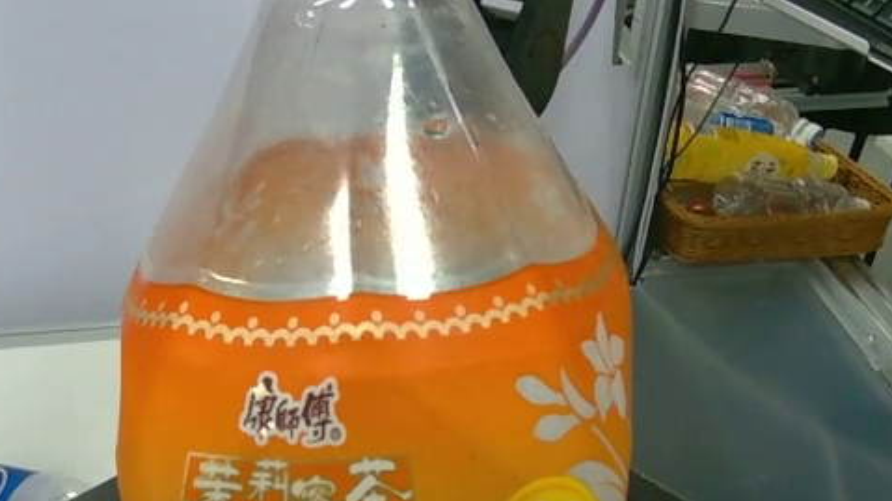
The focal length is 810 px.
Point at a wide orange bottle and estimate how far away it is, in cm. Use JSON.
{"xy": [378, 352], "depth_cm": 7.9}
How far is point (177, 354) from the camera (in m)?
0.082
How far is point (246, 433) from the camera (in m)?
0.078
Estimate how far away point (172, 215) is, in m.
0.094
